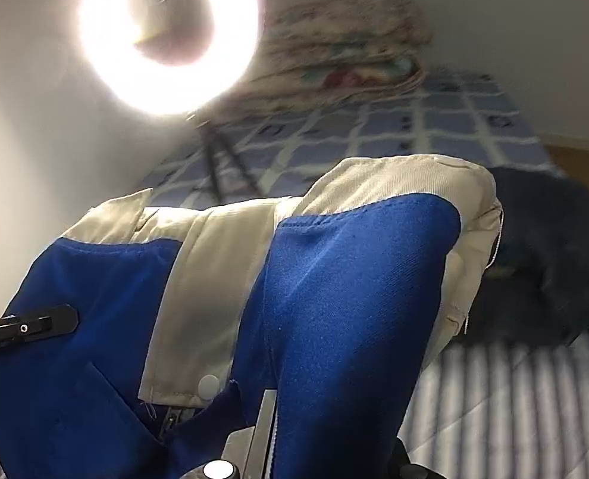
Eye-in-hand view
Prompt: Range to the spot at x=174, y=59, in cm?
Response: 49.7 cm

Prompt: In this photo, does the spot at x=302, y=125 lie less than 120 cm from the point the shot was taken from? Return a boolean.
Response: true

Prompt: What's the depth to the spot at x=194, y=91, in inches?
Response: 20.5 in

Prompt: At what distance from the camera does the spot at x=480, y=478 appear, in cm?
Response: 22.6 cm

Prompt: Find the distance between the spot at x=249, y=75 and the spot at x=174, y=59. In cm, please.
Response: 68.0 cm

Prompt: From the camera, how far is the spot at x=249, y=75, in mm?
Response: 1123 mm

